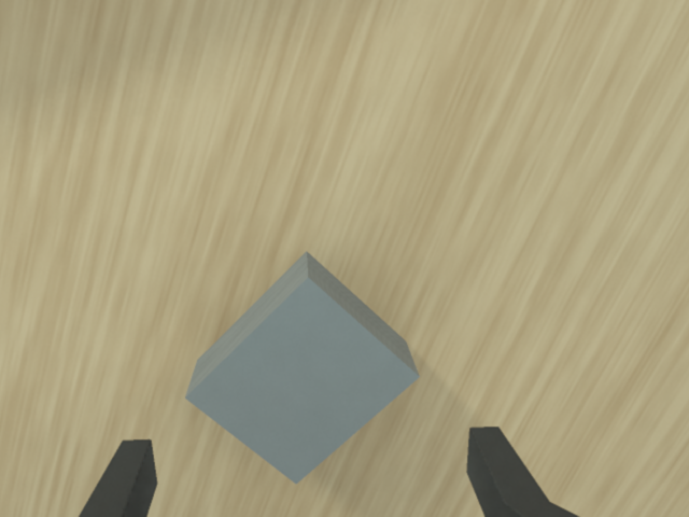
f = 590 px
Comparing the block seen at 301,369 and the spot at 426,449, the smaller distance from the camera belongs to the block seen at 301,369.
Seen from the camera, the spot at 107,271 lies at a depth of 16.3 cm.
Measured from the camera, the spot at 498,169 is 16.2 cm away.
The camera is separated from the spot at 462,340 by 17.8 cm.
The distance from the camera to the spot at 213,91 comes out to 14.9 cm.
